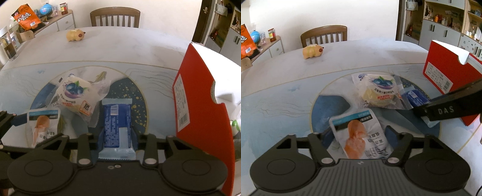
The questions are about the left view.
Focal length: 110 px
Along the camera's viewing axis, the blue wrapped bar seen at (116, 120) is 14.8 centimetres out.
The camera's distance to the surface at (181, 117) comes out to 16.2 centimetres.
The distance separating the blue wrapped bar seen at (116, 120) and the surface at (151, 110) is roughly 7.6 centimetres.
The estimated distance from the surface at (57, 70) to the surface at (160, 71) is 26.5 centimetres.
Out of the surface at (126, 191) and the surface at (77, 64), the one further from the camera is the surface at (77, 64).
Seen from the camera, the surface at (197, 38) lies at a depth of 200.2 centimetres.
